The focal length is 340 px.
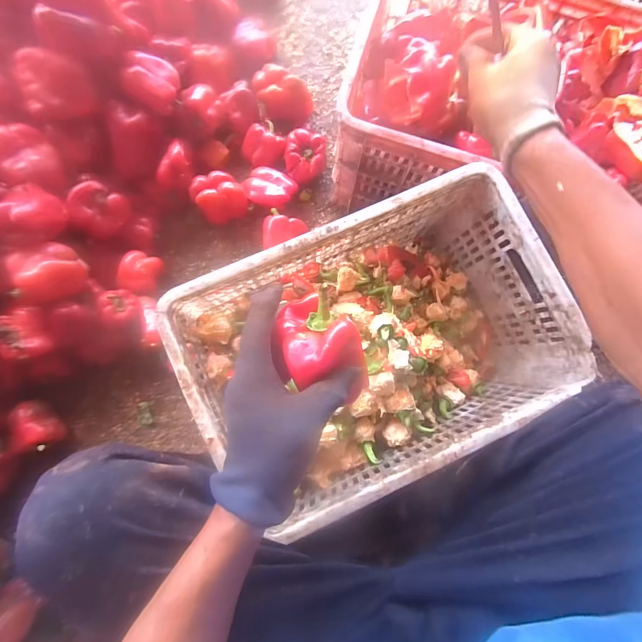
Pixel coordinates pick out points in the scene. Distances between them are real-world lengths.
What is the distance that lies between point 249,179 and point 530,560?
73.4 centimetres

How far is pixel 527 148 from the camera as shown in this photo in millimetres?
303

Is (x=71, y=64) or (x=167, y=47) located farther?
(x=167, y=47)

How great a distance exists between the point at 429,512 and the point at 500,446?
18.9 centimetres

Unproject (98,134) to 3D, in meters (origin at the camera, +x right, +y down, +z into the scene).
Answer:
(-0.411, -0.344, 0.630)

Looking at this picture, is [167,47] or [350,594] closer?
[350,594]

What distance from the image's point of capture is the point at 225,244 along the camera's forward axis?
0.751 metres

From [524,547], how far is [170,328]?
48.5 centimetres

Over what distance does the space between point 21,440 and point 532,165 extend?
2.980ft

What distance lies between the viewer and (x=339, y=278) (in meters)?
0.541

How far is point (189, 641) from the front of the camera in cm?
26.7

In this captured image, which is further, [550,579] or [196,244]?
[196,244]

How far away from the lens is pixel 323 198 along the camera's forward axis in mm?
760

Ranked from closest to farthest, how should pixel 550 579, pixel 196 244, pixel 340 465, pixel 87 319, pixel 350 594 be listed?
pixel 550 579 < pixel 350 594 < pixel 340 465 < pixel 87 319 < pixel 196 244

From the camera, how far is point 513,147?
1.024ft

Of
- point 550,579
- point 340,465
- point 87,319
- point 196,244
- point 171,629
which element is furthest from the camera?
point 196,244

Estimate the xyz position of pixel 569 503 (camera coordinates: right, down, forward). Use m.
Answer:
(0.264, 0.193, 0.369)

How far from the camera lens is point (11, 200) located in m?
0.549

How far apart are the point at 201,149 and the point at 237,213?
6.01 inches

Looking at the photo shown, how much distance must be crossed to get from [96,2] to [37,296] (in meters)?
0.490

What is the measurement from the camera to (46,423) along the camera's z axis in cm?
68.1

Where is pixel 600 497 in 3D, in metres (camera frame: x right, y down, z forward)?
(0.282, 0.178, 0.350)

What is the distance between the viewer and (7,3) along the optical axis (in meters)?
0.539
